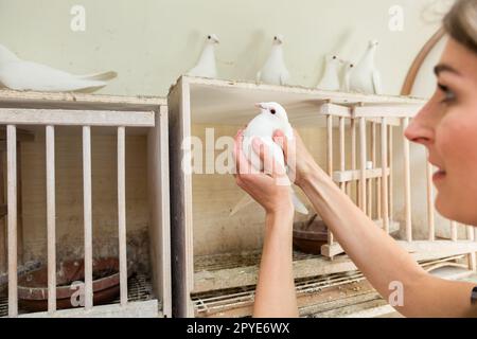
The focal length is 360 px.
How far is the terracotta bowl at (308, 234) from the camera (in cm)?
126.1
